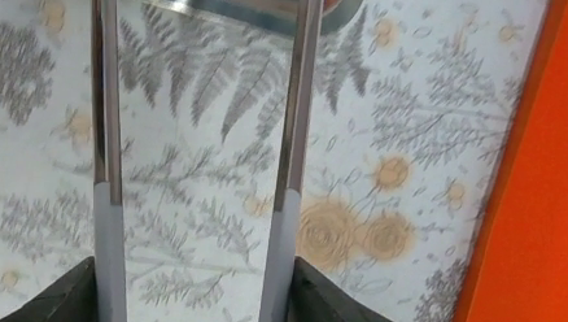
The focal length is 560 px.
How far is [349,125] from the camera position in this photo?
1.104 ft

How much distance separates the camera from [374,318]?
0.326ft

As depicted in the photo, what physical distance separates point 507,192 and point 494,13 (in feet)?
0.353

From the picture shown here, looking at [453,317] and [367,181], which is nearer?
[367,181]

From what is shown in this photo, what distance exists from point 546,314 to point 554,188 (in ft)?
0.277

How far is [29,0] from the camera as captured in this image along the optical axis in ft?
0.902

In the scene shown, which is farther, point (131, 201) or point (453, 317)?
point (453, 317)

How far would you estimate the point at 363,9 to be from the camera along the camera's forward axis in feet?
1.088

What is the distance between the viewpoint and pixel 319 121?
33.0 cm

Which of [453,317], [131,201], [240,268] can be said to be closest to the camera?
[131,201]

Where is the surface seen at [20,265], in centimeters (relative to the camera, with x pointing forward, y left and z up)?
(28.6, 14.4, -5.7)

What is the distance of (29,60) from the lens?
27.8 cm

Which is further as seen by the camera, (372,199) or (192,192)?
(372,199)

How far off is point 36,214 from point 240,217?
114 millimetres

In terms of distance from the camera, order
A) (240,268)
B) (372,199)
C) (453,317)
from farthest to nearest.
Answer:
(453,317) > (372,199) > (240,268)

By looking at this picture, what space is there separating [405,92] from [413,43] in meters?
0.028

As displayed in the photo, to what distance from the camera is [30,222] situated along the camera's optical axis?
0.286 m

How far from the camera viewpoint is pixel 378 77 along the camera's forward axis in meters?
0.339

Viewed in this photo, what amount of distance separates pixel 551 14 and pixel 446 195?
0.399ft

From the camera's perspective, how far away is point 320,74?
0.328m

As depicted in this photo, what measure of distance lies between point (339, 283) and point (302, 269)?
0.224 meters

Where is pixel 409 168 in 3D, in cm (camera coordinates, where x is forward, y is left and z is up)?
(35.1, -7.3, -0.5)

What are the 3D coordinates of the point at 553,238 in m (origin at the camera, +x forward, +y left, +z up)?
(0.386, -0.170, -0.051)
